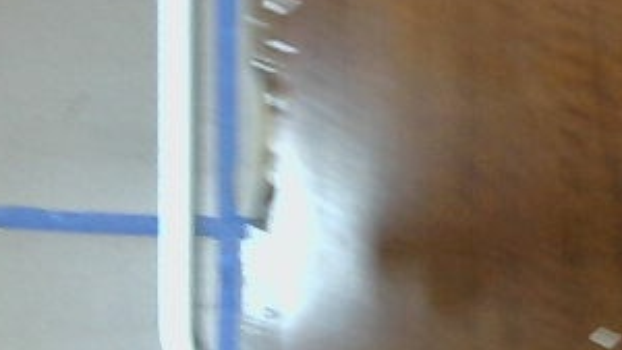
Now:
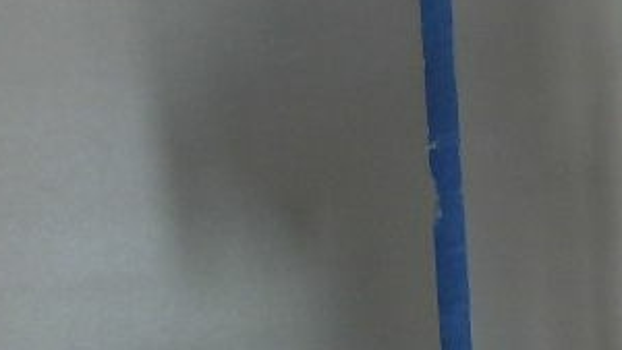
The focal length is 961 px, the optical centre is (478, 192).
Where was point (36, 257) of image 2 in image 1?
out of view
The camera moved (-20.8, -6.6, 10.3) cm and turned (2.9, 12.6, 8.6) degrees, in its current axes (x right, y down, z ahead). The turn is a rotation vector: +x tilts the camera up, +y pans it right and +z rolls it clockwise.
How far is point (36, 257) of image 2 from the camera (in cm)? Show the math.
In image 1: out of view, so can't triangulate
Estimated depth ≈ 27.1 cm
